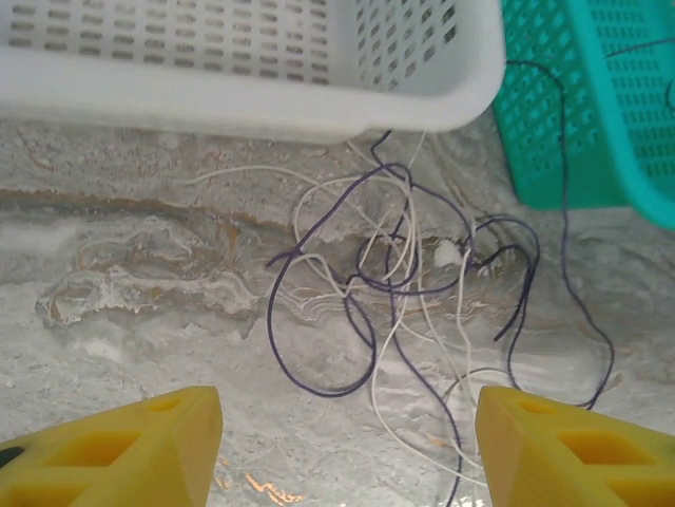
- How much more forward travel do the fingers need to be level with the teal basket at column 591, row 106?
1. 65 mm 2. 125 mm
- 2
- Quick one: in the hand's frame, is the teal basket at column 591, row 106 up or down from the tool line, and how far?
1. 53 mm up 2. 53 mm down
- 1
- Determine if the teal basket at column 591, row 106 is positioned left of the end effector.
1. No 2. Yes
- 1
